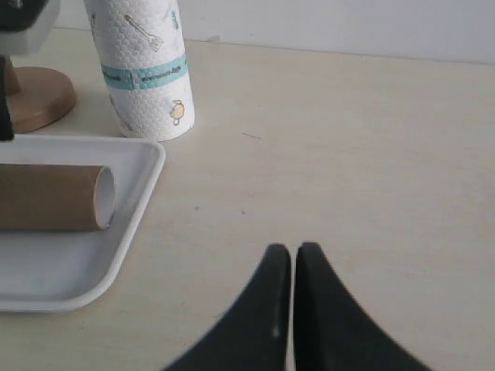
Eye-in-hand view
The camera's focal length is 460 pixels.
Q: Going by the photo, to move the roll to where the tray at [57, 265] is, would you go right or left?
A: left
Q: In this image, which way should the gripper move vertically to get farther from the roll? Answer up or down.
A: down
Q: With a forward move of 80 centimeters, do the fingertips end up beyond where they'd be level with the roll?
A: yes
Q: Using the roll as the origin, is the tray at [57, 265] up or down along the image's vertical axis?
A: down
